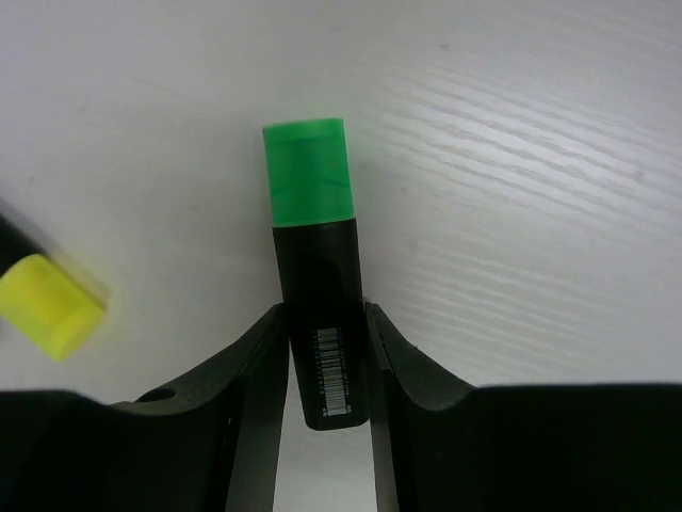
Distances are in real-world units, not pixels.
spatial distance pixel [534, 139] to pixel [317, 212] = 8 centimetres
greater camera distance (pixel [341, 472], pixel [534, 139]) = pixel [341, 472]
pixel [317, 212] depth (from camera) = 13 centimetres
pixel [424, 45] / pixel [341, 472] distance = 16 centimetres
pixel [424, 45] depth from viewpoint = 14 centimetres
